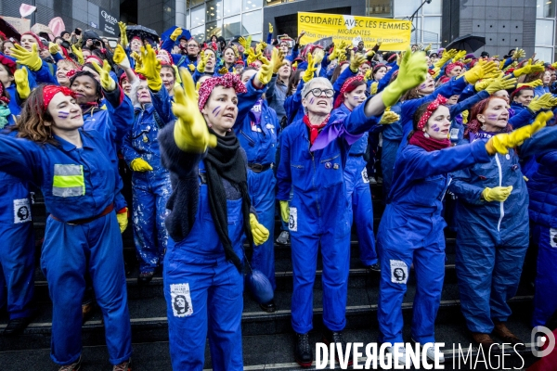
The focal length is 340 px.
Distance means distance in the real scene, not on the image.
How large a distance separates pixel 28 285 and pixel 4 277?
0.31m

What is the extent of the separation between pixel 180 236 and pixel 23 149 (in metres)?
1.14

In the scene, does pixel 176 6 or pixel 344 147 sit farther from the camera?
pixel 176 6

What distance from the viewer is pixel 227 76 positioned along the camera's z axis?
2158 mm

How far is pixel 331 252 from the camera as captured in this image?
277cm

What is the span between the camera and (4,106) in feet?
10.1

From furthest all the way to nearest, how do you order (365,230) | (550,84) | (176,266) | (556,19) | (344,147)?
(556,19)
(550,84)
(365,230)
(344,147)
(176,266)

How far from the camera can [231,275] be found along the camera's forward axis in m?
2.10

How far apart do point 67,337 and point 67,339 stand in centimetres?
3

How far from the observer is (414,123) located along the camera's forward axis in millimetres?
2932

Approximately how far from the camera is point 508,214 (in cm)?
303

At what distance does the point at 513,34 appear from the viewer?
47.4 ft

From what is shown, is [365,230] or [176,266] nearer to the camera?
[176,266]

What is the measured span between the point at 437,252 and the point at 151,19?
30.1 m

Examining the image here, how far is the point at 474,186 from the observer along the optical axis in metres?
3.00

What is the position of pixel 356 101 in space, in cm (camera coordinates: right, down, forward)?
(79, -86, 349)

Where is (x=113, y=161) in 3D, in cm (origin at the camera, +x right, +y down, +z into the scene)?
(-137, -20, 284)

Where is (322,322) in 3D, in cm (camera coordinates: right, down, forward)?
(41, 128, 321)

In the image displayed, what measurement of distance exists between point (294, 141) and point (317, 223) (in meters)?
0.72

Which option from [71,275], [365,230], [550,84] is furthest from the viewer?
[550,84]

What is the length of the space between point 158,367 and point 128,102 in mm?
2185

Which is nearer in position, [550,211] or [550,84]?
[550,211]

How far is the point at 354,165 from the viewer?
3.65 meters
